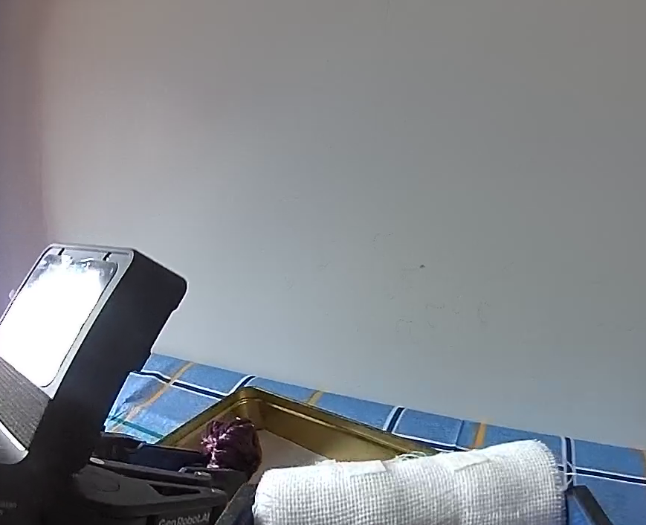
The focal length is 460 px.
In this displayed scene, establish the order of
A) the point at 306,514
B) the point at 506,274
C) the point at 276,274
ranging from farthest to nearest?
the point at 276,274 → the point at 506,274 → the point at 306,514

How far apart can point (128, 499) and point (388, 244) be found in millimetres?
285

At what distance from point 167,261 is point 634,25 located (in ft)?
1.60

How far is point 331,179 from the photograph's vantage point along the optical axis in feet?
1.27

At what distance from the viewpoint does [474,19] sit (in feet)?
1.01

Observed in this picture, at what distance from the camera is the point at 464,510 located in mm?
90

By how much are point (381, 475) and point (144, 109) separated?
468mm

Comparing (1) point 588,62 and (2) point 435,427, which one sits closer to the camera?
(1) point 588,62

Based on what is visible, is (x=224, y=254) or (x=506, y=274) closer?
(x=506, y=274)

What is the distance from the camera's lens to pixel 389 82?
34.7cm

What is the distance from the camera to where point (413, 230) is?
1.208 feet

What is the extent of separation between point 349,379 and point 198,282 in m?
0.19

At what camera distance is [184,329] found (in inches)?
19.76

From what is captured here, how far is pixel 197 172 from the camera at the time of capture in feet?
1.46

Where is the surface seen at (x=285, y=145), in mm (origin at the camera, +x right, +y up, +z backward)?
(-36, 104, -398)

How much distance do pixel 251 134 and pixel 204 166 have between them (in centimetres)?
6.2

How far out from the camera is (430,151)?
347mm

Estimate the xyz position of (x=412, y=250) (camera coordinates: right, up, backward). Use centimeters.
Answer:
(7.3, 1.0, -37.2)

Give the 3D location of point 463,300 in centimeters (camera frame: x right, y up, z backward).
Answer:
(11.5, -3.0, -36.3)

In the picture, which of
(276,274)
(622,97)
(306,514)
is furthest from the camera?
(276,274)

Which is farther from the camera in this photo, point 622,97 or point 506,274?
point 506,274

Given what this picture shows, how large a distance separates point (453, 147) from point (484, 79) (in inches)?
2.37

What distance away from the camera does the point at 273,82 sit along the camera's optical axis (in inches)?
15.31
